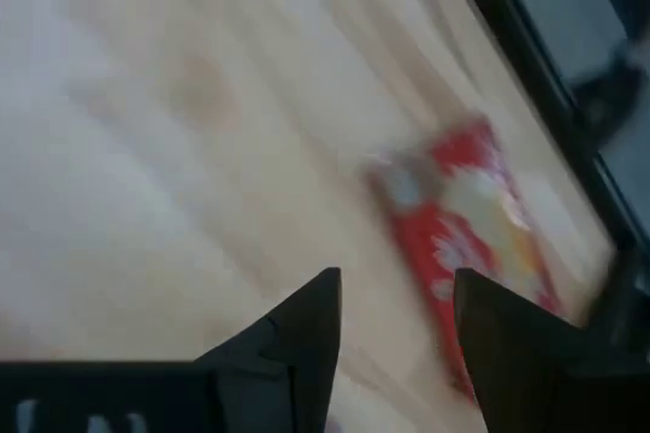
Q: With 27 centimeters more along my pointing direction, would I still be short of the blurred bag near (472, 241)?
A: nope
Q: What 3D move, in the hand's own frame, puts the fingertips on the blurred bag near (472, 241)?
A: 6.0 centimeters to the right, 4.7 centimeters down, 13.7 centimeters forward
